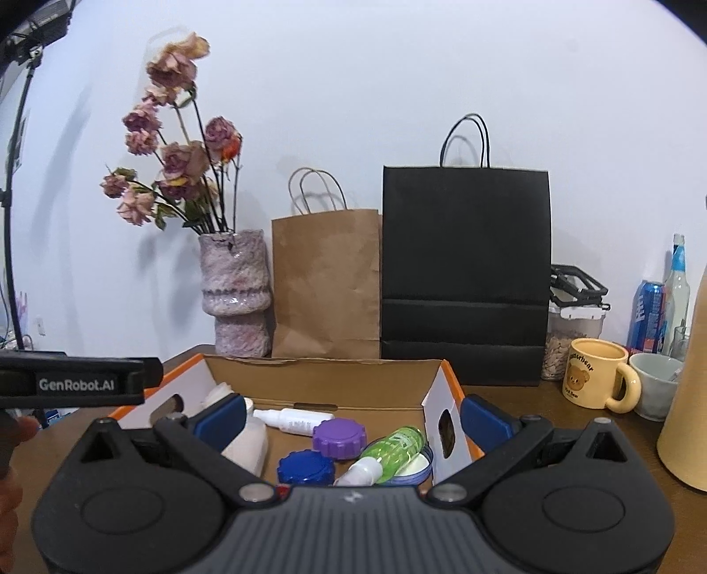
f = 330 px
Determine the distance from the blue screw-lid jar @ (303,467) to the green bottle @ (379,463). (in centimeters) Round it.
It's about 8 cm.

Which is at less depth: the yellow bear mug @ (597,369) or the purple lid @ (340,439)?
The purple lid, it seems.

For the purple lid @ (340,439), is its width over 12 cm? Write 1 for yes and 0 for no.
0

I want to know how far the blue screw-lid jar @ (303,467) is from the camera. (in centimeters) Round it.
28 cm from the camera.

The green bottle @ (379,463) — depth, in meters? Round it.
The camera is 0.24 m from the green bottle @ (379,463).

